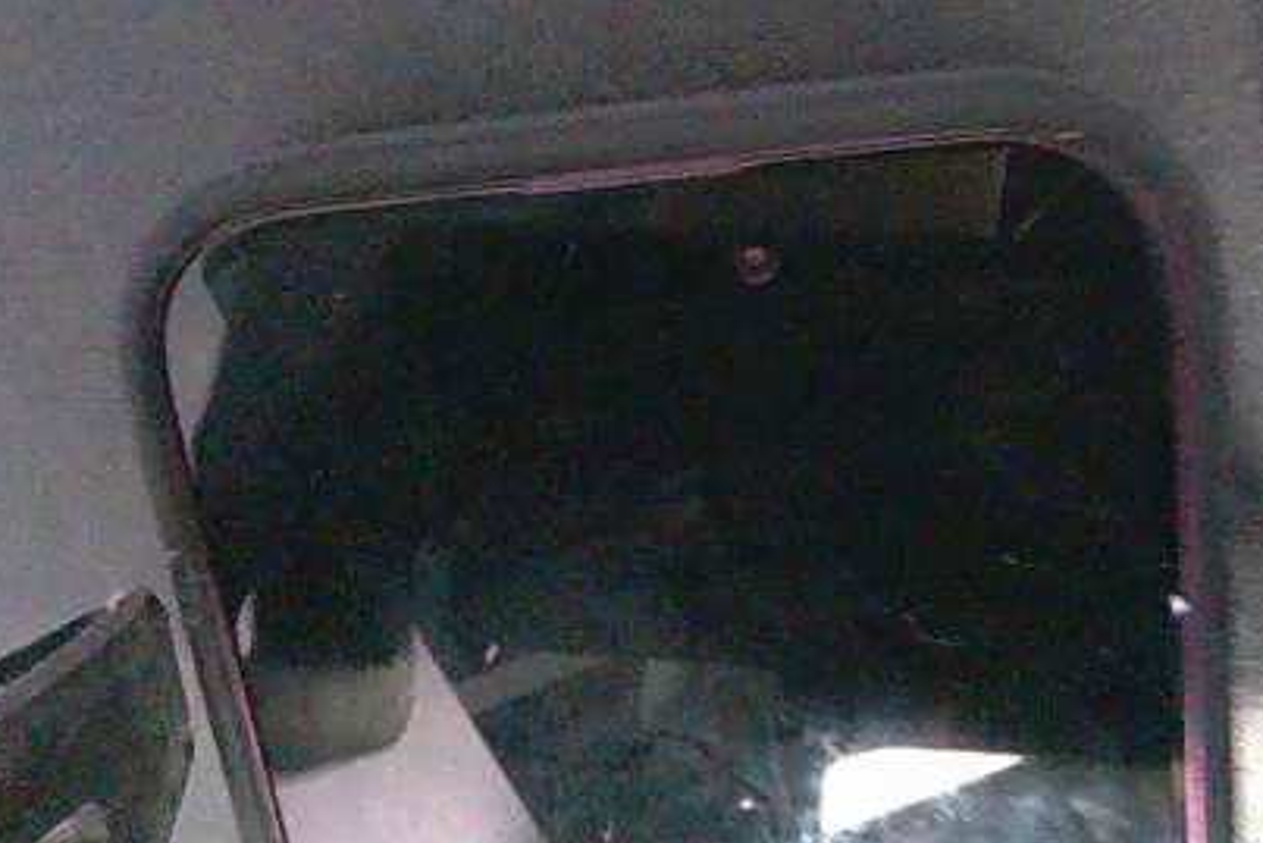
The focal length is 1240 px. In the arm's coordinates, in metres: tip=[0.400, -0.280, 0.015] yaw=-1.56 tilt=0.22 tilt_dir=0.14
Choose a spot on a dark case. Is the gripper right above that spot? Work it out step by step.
Dark case: pixel (703, 559)
Spot straight below the gripper: (744, 678)
Gap right in the picture ≈ -0.003 m
Gap up in the picture ≈ 0.014 m
Picture right, in the arm's axes = (cos(yaw), sin(yaw)) = (cos(-1.56), sin(-1.56)) = (0.011, -1.000)
Picture up, in the arm's axes = (-sin(yaw), cos(yaw)) = (1.000, 0.011)
Move = gap right * picture right + gap up * picture up = -0.003 * (0.011, -1.000) + 0.014 * (1.000, 0.011) = (0.014, 0.003) m
Goal = tip + move = (0.400, -0.280) + (0.014, 0.003) = (0.414, -0.277) m
Length of the move = sqrt(0.014^2 + 0.003^2) = 0.014 m
Lined up (within 0.02 m)? 0.014 < 0.02, so yes
